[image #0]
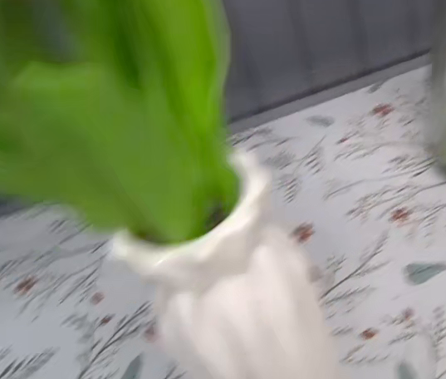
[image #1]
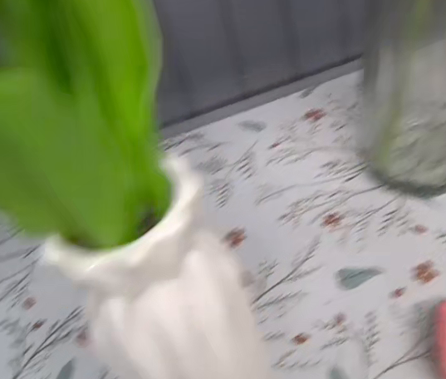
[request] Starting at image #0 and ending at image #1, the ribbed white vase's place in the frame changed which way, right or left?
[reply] left
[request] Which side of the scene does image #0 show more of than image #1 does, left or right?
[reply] left
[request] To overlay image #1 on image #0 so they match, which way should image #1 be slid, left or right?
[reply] right
